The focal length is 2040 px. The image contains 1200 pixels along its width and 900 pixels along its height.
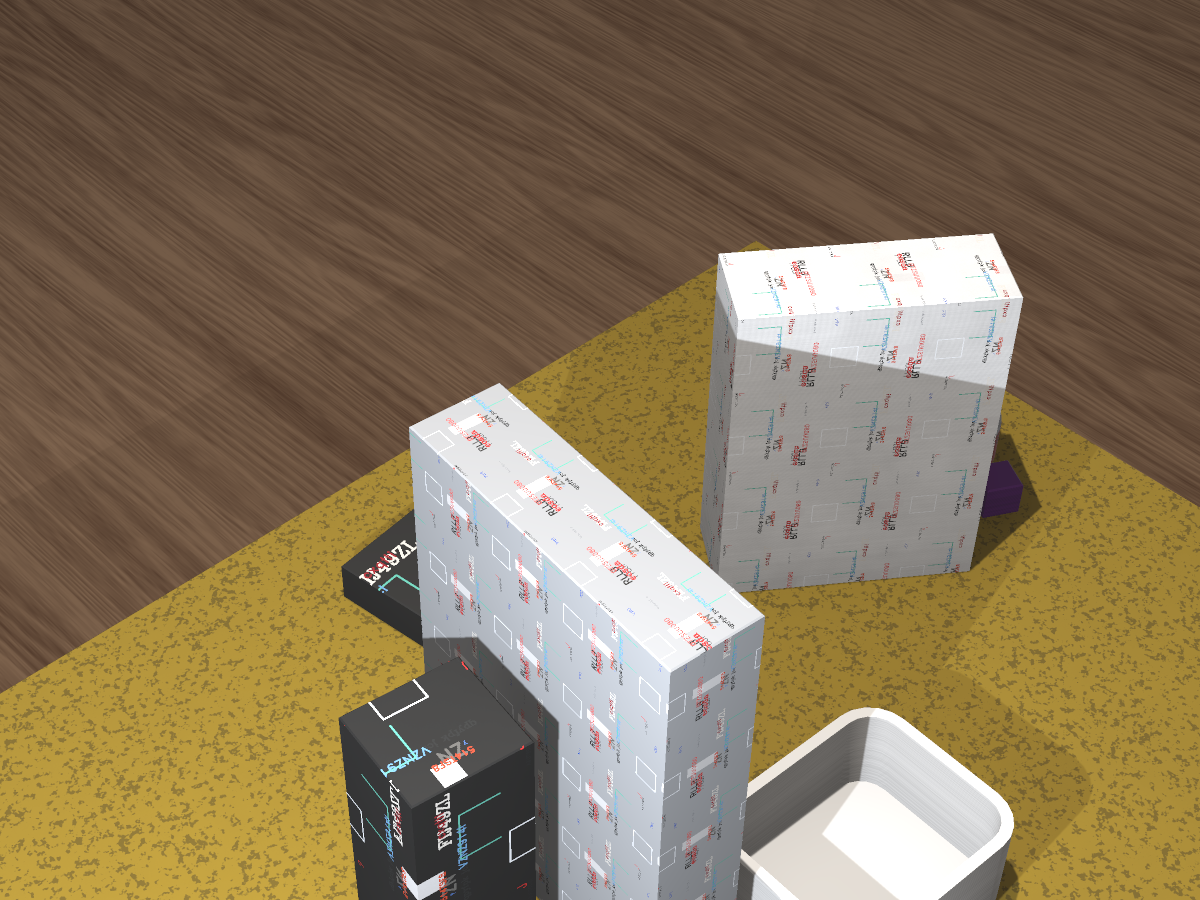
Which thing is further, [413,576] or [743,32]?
[743,32]

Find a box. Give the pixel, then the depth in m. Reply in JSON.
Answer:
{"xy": [590, 653], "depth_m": 0.931}

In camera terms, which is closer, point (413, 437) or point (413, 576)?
point (413, 437)

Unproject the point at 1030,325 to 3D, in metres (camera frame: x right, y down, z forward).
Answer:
(0.596, -0.172, 2.832)

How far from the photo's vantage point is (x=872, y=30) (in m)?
3.402

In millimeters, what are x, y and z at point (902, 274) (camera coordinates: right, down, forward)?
(173, -100, 1166)

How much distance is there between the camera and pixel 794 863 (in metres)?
1.132

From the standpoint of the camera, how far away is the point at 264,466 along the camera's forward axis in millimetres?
2599

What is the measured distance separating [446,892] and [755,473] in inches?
13.62

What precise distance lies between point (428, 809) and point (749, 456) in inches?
13.95

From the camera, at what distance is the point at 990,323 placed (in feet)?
3.816

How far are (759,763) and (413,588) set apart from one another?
0.774 ft

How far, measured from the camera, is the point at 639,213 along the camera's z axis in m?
3.012

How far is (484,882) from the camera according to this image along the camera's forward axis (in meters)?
1.006

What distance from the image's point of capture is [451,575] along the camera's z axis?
1.023 m

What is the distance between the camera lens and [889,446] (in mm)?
1218

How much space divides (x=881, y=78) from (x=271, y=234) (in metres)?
1.027

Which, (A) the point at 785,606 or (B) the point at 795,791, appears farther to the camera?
(A) the point at 785,606
